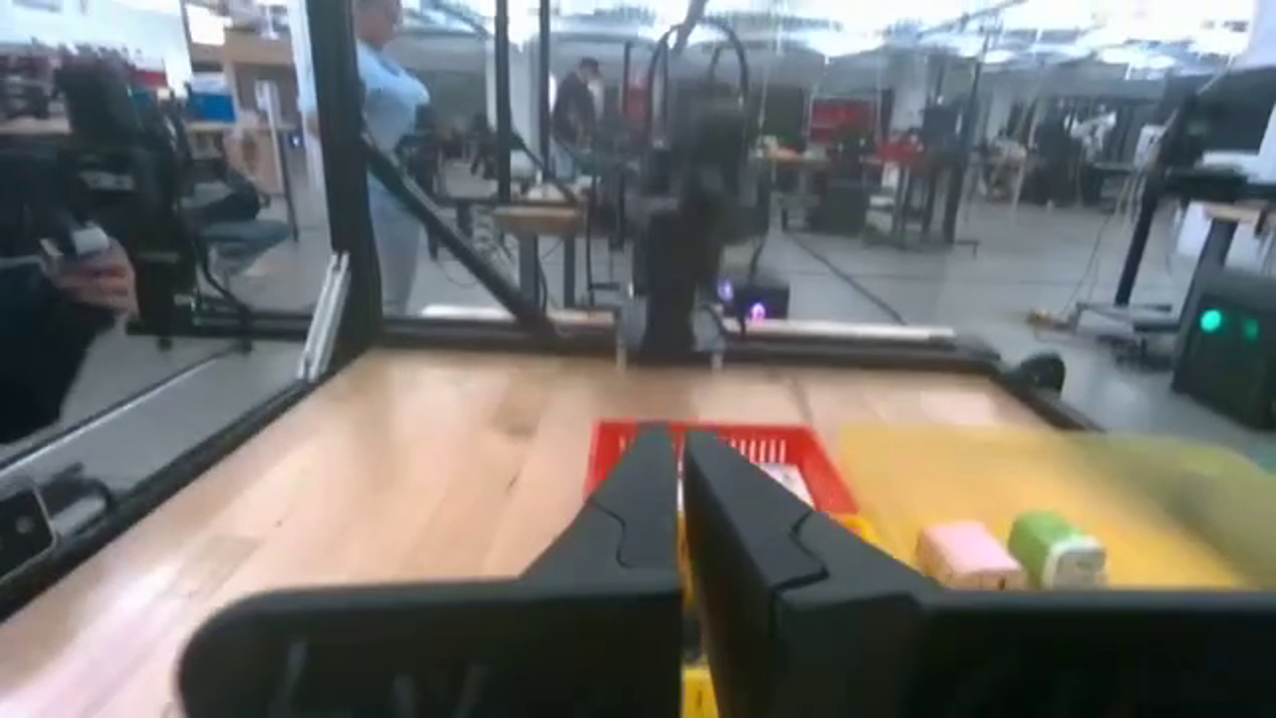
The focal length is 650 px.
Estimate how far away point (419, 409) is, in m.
0.599
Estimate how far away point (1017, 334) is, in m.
3.622
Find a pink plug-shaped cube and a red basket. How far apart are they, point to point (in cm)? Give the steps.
Pink plug-shaped cube: pixel (963, 557), depth ≈ 37.5 cm
Red basket: pixel (772, 445), depth ≈ 46.0 cm
Offset in the image plane ≈ 10.8 cm
Depth offset = 46.0 − 37.5 = 8.5 cm
Total distance = √(offset in the image plane² + depth offset²) = √(10.8² + 8.5²) = 13.7 cm
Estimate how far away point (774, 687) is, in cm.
6.6
